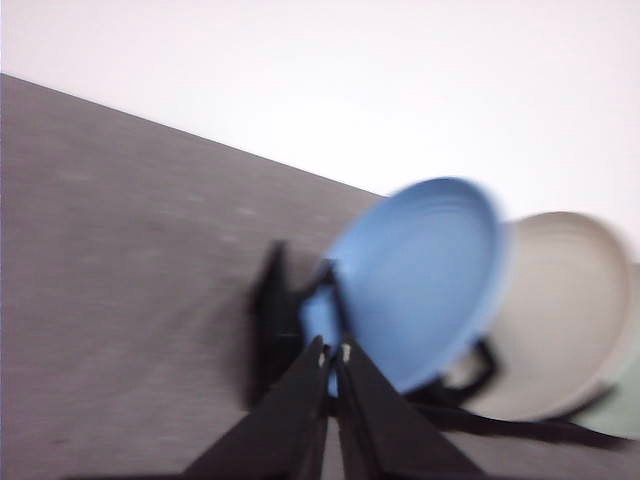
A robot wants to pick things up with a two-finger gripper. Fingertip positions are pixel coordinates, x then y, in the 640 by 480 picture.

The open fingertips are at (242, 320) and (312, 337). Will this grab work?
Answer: Yes

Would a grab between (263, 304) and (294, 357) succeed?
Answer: No

